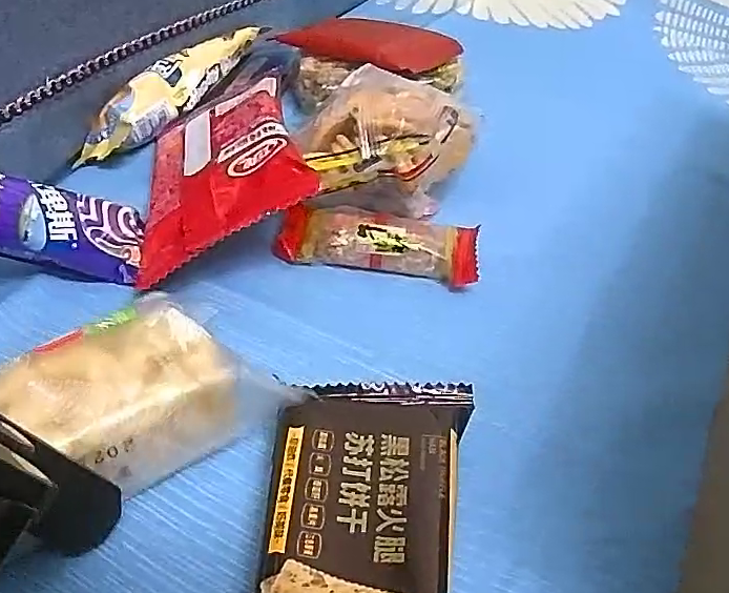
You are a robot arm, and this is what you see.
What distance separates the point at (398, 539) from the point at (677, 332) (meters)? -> A string stretched from the point at (398, 539) to the point at (677, 332) would measure 0.165 m.
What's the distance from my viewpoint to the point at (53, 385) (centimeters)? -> The distance between the lens and the point at (53, 385) is 18.4 cm.
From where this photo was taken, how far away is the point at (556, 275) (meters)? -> The z-distance from the camera to the point at (556, 275) is 0.290 m.
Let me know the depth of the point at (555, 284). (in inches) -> The point at (555, 284) has a depth from the camera of 11.2 in.
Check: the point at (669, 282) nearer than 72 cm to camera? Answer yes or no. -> yes
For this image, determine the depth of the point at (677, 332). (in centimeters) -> Relative to the camera, the point at (677, 332) sits at a depth of 27.2 cm.
